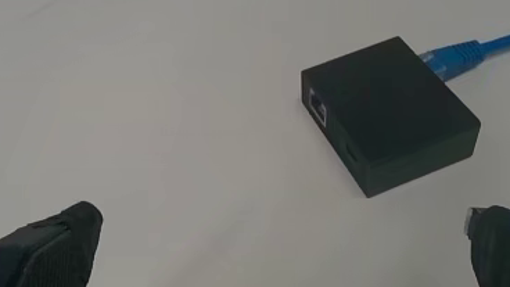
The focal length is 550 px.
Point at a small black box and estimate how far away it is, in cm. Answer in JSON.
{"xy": [390, 117], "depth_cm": 19.3}
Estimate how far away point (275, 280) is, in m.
0.175
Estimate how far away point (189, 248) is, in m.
0.187
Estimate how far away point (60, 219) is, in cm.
9.3
